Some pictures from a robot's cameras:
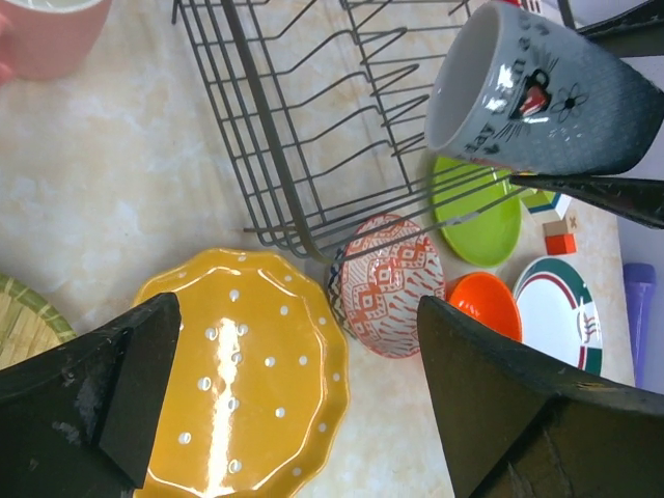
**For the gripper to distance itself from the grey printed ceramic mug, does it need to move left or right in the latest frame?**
Left

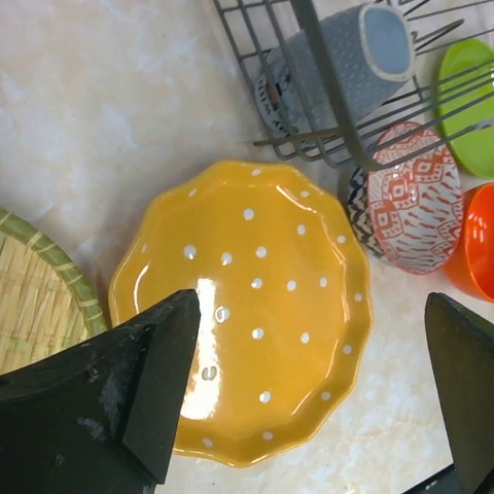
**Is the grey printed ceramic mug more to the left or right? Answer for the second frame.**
Right

